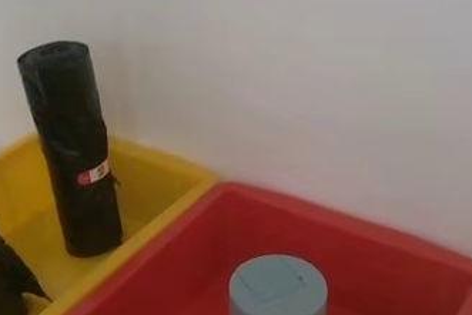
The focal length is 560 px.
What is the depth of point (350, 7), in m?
0.302
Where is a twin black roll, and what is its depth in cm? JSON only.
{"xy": [57, 71], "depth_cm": 35.1}
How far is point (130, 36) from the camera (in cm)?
41.1
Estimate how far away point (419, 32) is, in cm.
28.6
